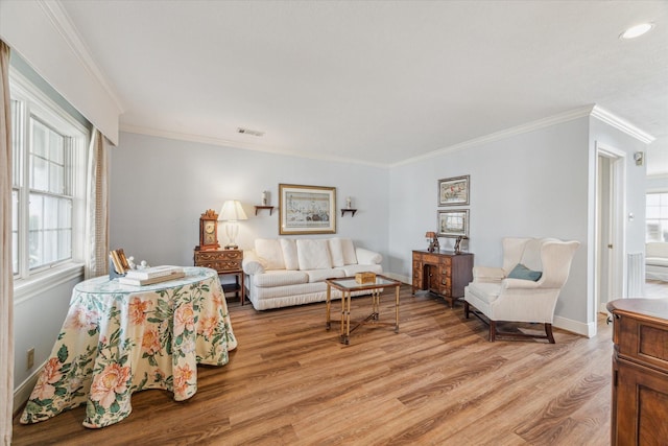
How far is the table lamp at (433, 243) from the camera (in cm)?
448.8
